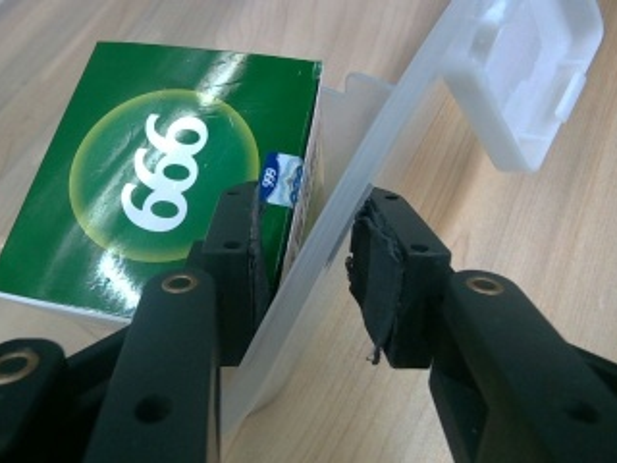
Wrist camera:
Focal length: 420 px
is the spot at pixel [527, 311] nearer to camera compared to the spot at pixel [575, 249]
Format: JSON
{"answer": true}
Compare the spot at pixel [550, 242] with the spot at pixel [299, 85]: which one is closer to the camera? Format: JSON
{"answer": "spot at pixel [299, 85]"}
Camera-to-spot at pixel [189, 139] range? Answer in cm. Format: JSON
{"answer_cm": 10.6}
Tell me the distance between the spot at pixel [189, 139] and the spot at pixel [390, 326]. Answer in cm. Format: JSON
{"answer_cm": 6.7}
